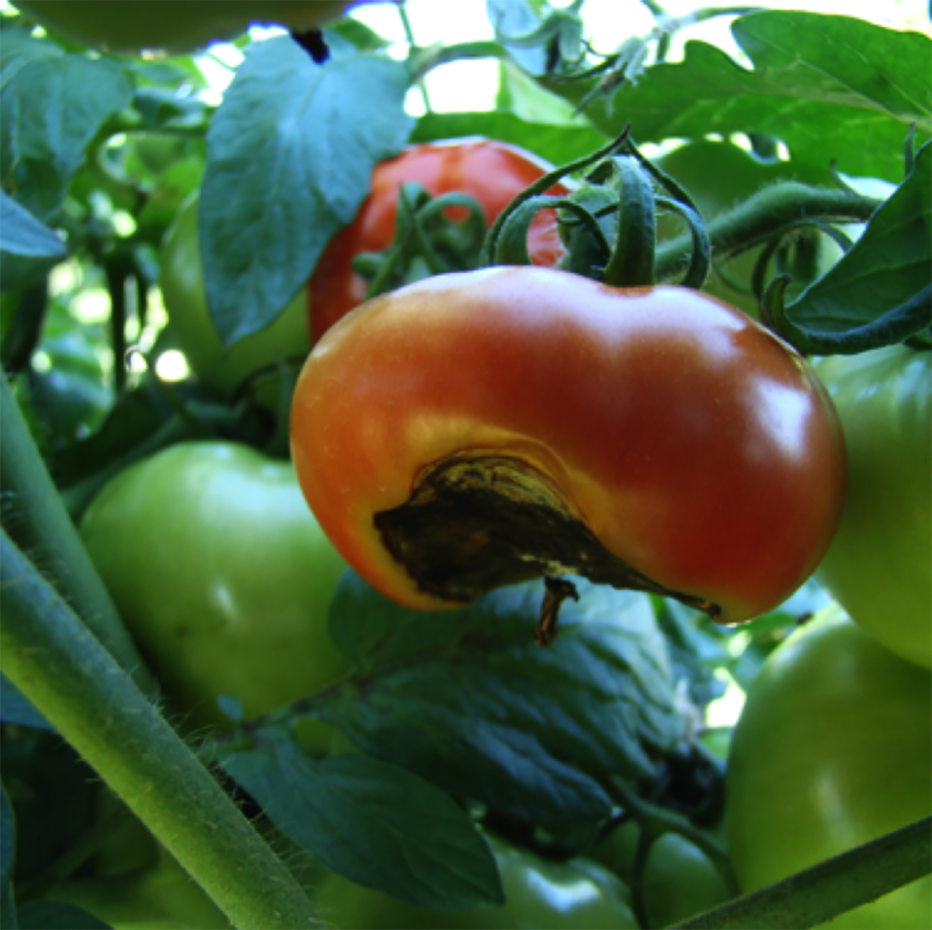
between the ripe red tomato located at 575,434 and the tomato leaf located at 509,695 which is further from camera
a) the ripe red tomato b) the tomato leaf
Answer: b
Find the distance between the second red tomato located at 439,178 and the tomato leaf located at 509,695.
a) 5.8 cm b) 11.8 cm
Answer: b
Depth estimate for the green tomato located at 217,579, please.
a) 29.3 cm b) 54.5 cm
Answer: a
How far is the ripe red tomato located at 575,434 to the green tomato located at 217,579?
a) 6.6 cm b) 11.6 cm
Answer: b
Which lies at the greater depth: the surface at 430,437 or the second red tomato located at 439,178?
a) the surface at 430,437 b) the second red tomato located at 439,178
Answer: b
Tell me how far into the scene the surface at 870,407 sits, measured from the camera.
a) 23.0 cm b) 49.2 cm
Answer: a
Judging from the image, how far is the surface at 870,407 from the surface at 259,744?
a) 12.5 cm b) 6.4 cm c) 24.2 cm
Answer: a
